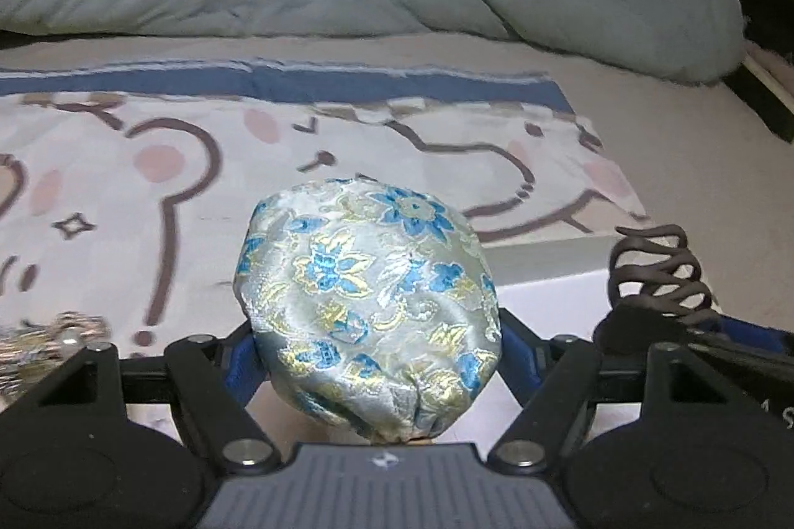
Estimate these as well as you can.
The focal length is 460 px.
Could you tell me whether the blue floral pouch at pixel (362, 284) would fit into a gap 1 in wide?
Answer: No
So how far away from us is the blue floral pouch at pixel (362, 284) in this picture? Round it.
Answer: The blue floral pouch at pixel (362, 284) sits 0.12 m from the camera.
